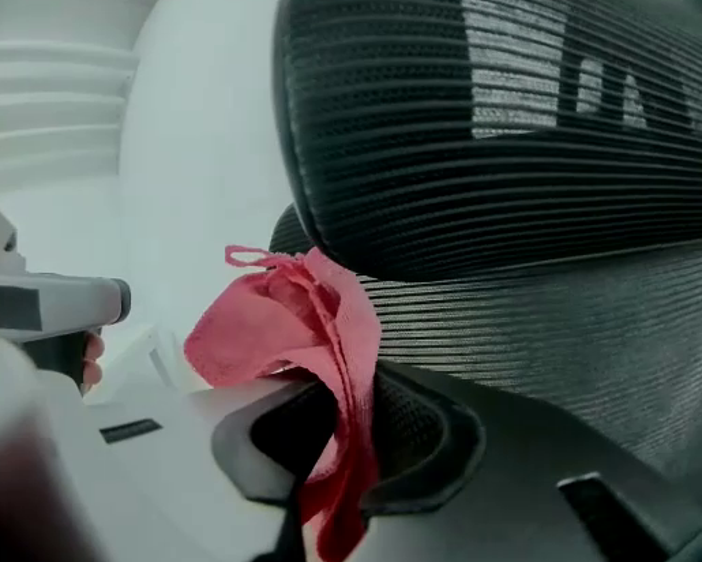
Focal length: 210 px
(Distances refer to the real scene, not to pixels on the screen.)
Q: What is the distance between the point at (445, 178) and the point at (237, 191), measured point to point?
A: approx 32.8 cm
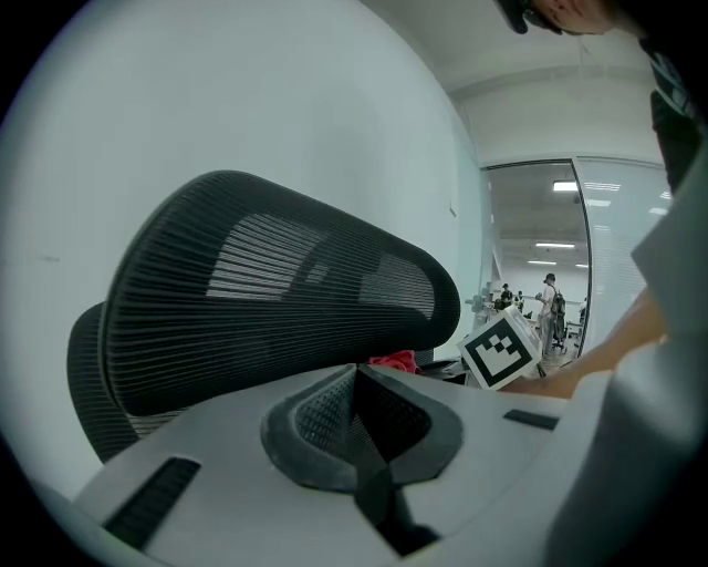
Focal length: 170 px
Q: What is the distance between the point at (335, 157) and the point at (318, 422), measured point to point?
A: approx 36.7 cm
